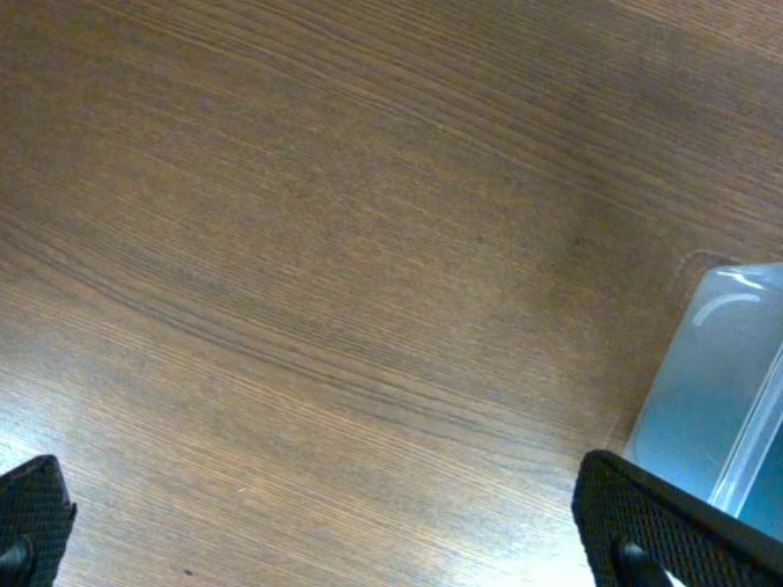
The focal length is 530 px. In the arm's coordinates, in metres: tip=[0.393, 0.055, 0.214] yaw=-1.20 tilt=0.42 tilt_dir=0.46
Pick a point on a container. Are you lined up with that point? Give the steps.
Container: pixel (741, 429)
Going straight down, the gripper lands at: (339, 335)
Error right in the picture ≈ 0.162 m
Error up in the picture ≈ -0.023 m
Picture right, in the arm's axes = (cos(yaw), sin(yaw)) = (cos(-1.20), sin(-1.20)) = (0.362, -0.932)
Picture up, in the arm's axes = (-sin(yaw), cos(yaw)) = (0.932, 0.362)
Move = error right × picture right + error up × picture up = 0.162 × (0.362, -0.932) + (-0.023) × (0.932, 0.362) = (0.037, -0.159) m
Target = tip + move = (0.393, 0.055) + (0.037, -0.159) = (0.430, -0.104) m
Distance to move = √(0.037² + (-0.159)²) = 0.163 m
Lined up (within 0.02 m)? 0.163 ≥ 0.02, so no
